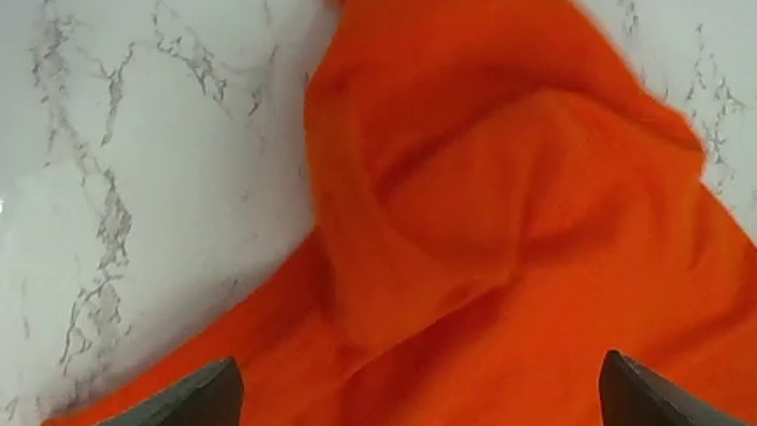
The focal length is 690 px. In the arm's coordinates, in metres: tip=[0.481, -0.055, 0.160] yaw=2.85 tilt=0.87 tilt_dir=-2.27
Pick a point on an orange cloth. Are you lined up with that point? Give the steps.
Orange cloth: at (522, 269)
Spot straight below the gripper: (279, 308)
Gap right in the image ≈ 0.106 m
Gap up in the image ≈ 0.012 m
Image right, in the arm's axes = (cos(yaw), sin(yaw)) = (cos(2.85), sin(2.85)) = (-0.958, 0.287)
Image up, in the arm's axes = (-sin(yaw), cos(yaw)) = (-0.287, -0.958)
Move = gap right · image right + gap up · image up = 0.106 · (-0.958, 0.287) + 0.012 · (-0.287, -0.958) = (-0.105, 0.019) m
New position = tip + move = (0.481, -0.055) + (-0.105, 0.019) = (0.376, -0.036) m
Length of the move = √((-0.105)² + 0.019²) = 0.107 m
Lined up (within 0.02 m)? 0.107 ≥ 0.02, so no
